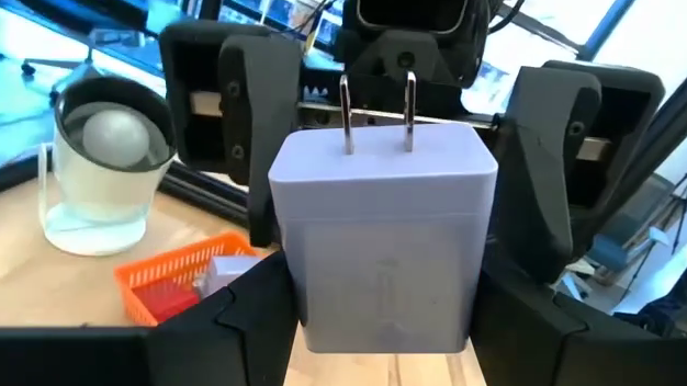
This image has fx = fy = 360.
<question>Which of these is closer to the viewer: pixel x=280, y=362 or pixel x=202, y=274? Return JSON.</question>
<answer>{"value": "pixel x=280, y=362"}</answer>
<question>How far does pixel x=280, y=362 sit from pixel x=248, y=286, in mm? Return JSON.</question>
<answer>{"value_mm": 22}</answer>
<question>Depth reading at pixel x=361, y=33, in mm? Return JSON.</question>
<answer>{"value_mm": 156}</answer>
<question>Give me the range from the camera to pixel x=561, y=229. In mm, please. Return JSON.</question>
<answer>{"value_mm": 81}</answer>
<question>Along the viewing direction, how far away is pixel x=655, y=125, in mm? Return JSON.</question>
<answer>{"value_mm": 444}</answer>
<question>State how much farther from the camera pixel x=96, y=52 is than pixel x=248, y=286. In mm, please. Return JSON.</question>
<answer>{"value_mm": 2350}</answer>
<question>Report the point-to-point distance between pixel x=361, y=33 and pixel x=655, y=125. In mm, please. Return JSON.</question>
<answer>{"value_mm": 483}</answer>
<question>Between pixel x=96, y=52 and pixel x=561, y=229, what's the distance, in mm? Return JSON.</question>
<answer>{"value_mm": 3079}</answer>
